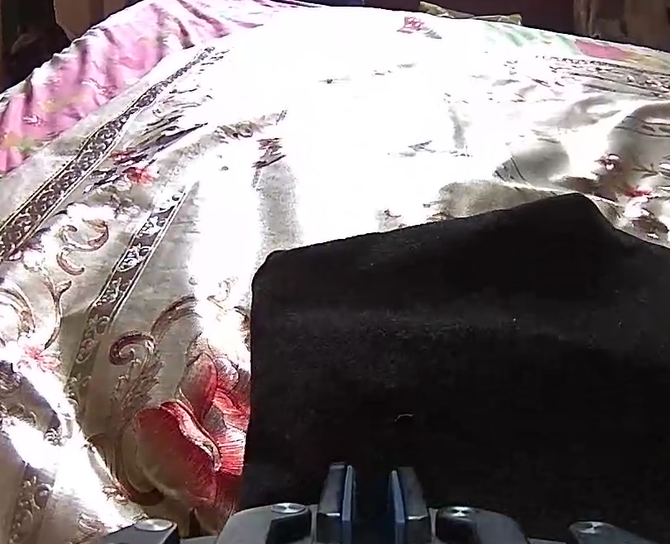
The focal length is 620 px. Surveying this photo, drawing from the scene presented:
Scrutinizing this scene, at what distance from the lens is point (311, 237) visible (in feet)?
1.135

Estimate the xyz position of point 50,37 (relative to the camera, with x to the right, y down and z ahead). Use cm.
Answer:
(-99.9, -84.2, 191.5)

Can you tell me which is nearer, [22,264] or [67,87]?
[22,264]

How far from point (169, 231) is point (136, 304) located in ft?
0.235

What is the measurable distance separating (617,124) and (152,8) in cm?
90.2

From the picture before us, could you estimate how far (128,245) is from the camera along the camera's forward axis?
34.3cm

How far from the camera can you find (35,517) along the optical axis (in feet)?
0.621

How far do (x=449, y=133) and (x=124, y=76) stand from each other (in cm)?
45.8

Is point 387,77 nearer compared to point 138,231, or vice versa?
point 138,231

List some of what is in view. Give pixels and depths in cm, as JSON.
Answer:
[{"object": "flowered satin bed cover", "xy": [99, 224], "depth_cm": 35.0}]

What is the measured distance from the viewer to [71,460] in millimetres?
220

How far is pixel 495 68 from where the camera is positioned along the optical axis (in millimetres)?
757

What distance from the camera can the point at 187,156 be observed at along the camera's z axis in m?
0.435

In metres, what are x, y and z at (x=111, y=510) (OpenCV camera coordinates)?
(-0.082, 0.084, 0.202)

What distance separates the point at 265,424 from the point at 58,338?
14.8cm

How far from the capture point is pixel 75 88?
0.682 meters

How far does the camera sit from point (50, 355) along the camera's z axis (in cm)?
26.5

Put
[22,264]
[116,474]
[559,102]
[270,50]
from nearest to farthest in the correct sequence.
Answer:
[116,474]
[22,264]
[559,102]
[270,50]
